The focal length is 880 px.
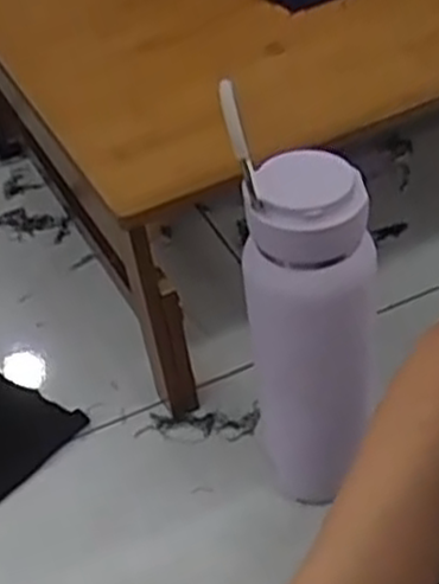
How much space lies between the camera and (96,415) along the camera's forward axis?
0.706 metres

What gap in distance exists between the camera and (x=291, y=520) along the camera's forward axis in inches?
23.96

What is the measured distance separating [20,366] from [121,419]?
0.103m

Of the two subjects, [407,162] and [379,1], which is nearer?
[379,1]

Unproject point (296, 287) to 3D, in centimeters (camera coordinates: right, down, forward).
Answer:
(4.3, -0.2, 49.3)

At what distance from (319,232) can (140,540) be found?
275mm

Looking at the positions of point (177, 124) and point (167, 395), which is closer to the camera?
point (177, 124)

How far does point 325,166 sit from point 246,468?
261 mm

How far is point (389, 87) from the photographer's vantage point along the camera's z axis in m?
0.620

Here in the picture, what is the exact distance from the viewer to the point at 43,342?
76.4cm

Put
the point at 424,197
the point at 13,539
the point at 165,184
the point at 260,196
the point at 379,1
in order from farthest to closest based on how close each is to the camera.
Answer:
the point at 424,197 > the point at 379,1 > the point at 13,539 > the point at 165,184 > the point at 260,196

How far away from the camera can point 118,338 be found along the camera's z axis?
0.758 m

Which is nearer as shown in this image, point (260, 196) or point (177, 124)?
point (260, 196)

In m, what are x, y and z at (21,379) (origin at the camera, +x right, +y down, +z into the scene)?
(-0.161, 0.073, 0.738)

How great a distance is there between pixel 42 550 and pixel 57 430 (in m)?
0.110

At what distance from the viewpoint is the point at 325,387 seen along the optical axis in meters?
0.567

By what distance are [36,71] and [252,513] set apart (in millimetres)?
343

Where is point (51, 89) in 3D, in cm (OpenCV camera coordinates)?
(-11.1, -13.4, 62.6)

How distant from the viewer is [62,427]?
69.9cm

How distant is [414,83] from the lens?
0.624 metres

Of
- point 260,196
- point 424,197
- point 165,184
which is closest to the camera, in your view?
point 260,196

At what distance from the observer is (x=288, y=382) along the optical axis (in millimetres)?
556

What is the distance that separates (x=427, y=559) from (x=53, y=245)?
1.962ft
